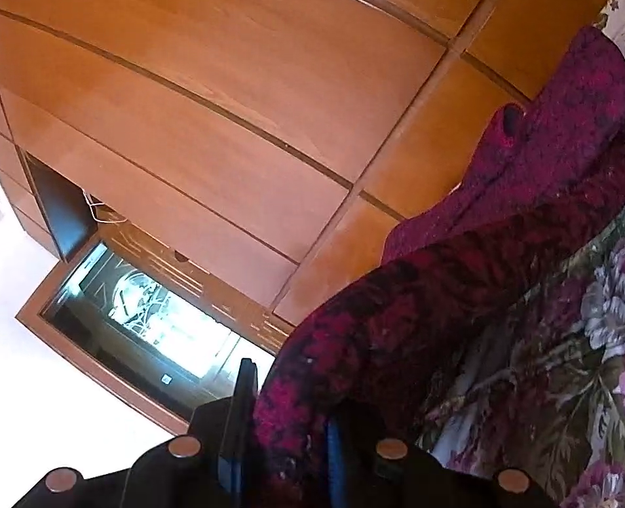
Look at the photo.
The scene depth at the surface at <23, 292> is 2332 mm.
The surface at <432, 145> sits 652 mm from the camera.
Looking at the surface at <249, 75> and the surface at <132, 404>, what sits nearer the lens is the surface at <249, 75>.
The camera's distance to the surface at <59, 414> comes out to 2192 mm.
